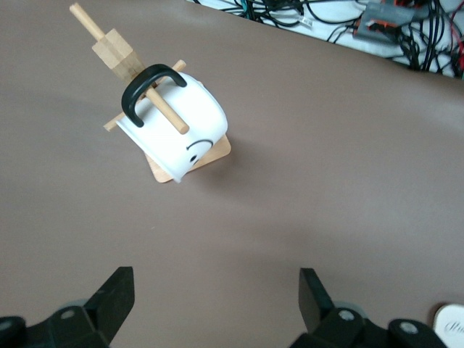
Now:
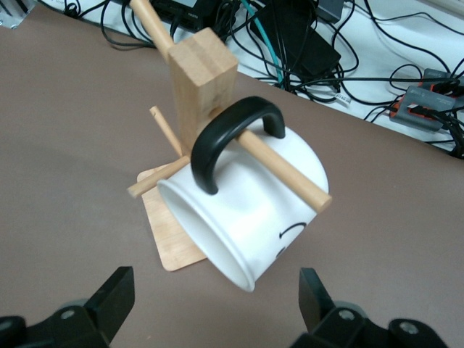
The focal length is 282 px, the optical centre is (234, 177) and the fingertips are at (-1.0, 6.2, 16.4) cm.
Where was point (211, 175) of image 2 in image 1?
[134, 116]
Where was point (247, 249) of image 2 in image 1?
[168, 160]
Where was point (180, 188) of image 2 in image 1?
[124, 125]
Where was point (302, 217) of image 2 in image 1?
[201, 136]
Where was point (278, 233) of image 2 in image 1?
[186, 147]
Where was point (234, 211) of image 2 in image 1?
[155, 137]
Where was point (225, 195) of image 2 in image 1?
[149, 127]
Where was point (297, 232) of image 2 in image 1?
[203, 145]
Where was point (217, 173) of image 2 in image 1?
[143, 113]
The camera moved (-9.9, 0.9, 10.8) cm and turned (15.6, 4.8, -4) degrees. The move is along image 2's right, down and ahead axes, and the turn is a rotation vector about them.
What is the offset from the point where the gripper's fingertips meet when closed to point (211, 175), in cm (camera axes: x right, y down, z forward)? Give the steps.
In image 1: (134, 116)
Lens distortion: small
Corrected for the turn = (134, 116) rotated by (-15.6, -4.8, 4) degrees = (111, 185)
Parallax in x = 111 - 211 = -100 px
Pixels from centre = 111 - 234 = -123 px
Depth = (focal length * move right - pixels from centre * move ahead) / parallax = (282 * (-9.9) - (-123) * 10.8) / (-100) = (-2791.8 - (-1328.4)) / (-100) = -1463.4 / (-100) = 14.6 cm
Right of the camera = (x - centre x) * depth / focal length = (211 - 234) * 14.6 / 282 = -1.2 cm
Down from the camera = (y - centre y) * depth / focal length = (175 - 177) * 14.6 / 282 = -0.1 cm
From the fingertips = (right, down, depth) - fingertips = (-1.2, -0.1, 14.6) - (-1.0, 6.2, 16.4) = (-0.2, -6.3, -1.8) cm
Between the fingers? no
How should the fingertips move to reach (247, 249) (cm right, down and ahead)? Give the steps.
In image 1: (168, 160)
Lens distortion: small
Corrected for the turn = (168, 160) rotated by (-15.6, -4.8, 4) degrees = (140, 233)
Parallax in x = 140 - 247 = -107 px
Pixels from centre = 140 - 234 = -94 px
Depth = (focal length * move right - pixels from centre * move ahead) / parallax = (282 * (-9.9) - (-94) * 10.8) / (-107) = (-2791.8 - (-1015.2)) / (-107) = -1776.6 / (-107) = 16.6 cm
Right of the camera = (x - centre x) * depth / focal length = (247 - 234) * 16.6 / 282 = 0.8 cm
Down from the camera = (y - centre y) * depth / focal length = (249 - 177) * 16.6 / 282 = 4.2 cm
From the fingertips = (right, down, depth) - fingertips = (0.8, 4.2, 16.6) - (-1.0, 6.2, 16.4) = (1.8, -2.0, 0.2) cm
Between the fingers? no
